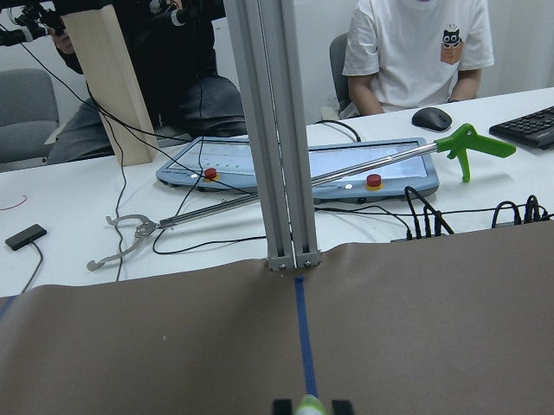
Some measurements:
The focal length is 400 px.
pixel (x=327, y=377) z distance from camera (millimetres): 393
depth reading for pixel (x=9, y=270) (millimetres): 801
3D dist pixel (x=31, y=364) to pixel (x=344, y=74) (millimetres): 1326
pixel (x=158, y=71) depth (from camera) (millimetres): 1282
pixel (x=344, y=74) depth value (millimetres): 1471
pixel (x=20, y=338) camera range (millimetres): 489
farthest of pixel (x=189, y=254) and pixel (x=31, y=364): pixel (x=189, y=254)
